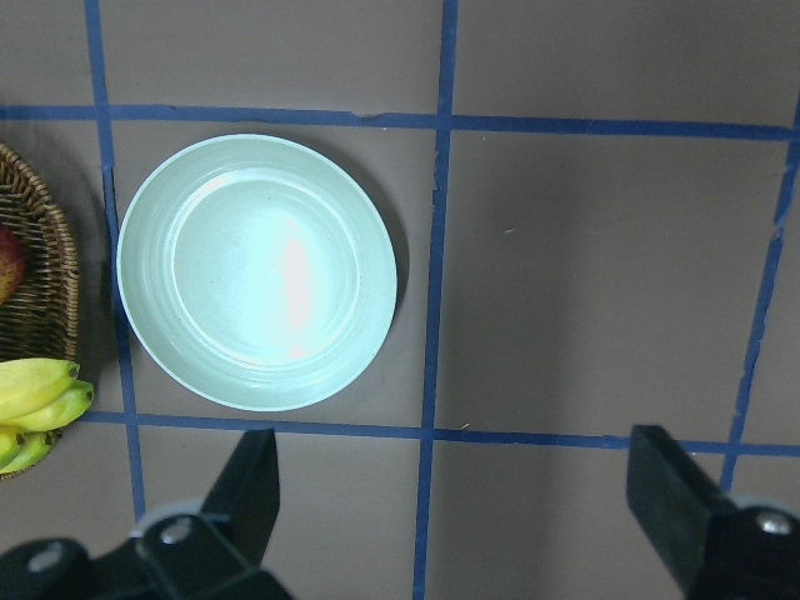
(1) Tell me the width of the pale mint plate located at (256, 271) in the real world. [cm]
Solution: 19.3 centimetres wide.
